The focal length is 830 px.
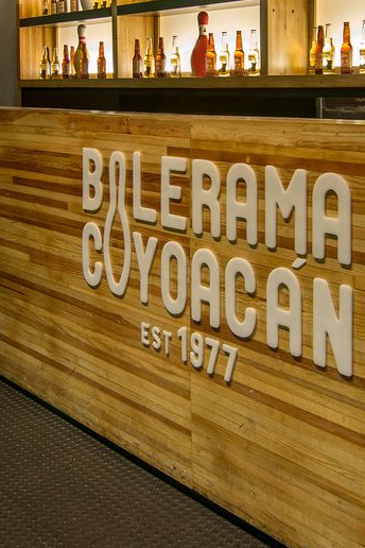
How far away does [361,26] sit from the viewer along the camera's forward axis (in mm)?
3805

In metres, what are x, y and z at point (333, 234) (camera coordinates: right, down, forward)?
(0.30, -0.08, 1.64)

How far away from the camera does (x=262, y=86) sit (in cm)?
388

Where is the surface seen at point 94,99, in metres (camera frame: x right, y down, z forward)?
(-0.56, -1.10, 5.20)

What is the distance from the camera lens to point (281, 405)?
5.95ft

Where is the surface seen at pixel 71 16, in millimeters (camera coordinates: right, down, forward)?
(-728, -1675, 5296)

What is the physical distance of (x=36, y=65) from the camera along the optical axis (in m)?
5.94

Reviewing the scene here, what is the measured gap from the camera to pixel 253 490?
1.92 metres

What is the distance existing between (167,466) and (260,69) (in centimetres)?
228

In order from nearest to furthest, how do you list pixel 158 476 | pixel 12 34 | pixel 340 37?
pixel 158 476 → pixel 340 37 → pixel 12 34

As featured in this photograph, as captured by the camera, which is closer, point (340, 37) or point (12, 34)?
point (340, 37)

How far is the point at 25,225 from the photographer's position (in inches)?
106

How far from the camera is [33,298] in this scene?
8.81ft

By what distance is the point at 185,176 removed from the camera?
1.99 metres

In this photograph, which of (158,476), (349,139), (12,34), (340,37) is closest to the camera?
(349,139)

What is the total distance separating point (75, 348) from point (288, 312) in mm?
916

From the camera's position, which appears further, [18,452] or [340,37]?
[340,37]

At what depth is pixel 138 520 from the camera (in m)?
2.02

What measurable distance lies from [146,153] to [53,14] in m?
3.79

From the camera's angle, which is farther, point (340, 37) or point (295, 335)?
point (340, 37)

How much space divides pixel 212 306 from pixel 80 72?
12.2 feet

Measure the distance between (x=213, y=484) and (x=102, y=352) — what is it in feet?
1.73

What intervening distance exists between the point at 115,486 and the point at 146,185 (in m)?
0.75
